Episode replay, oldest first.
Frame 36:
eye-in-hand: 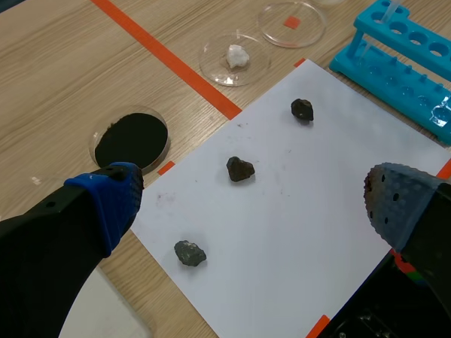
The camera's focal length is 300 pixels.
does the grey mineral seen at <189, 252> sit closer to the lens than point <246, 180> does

Yes.

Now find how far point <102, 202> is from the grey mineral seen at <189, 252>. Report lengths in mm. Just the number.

179

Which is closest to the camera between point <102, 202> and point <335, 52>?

point <102, 202>

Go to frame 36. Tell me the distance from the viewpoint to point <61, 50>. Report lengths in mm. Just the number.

408

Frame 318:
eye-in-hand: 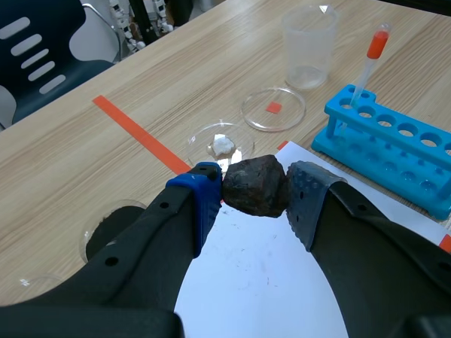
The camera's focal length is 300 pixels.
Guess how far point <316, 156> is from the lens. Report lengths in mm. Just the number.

375

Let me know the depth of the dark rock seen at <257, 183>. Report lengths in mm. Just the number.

134

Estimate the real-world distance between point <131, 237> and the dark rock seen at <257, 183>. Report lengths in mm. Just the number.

65

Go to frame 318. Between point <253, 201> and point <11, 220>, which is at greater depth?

point <11, 220>

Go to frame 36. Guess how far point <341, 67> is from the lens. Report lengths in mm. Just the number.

359

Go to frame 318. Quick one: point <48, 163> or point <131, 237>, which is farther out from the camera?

point <48, 163>

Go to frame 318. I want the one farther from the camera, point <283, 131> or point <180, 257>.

point <283, 131>

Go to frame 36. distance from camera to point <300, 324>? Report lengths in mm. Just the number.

246

